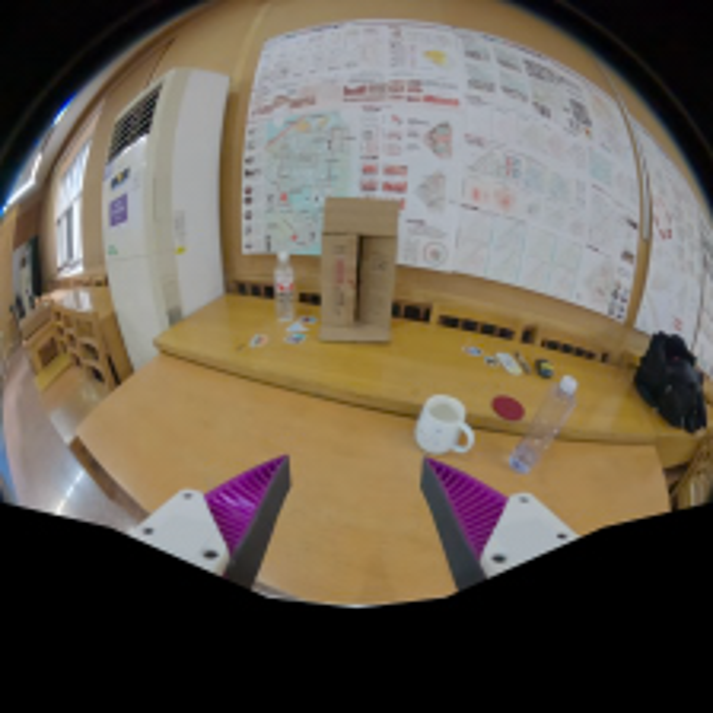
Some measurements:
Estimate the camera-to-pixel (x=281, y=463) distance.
5.4 inches
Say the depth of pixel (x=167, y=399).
23.7 inches
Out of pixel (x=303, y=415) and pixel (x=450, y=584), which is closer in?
pixel (x=450, y=584)
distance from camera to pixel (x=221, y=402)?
24.5 inches
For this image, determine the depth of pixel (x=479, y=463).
20.2 inches
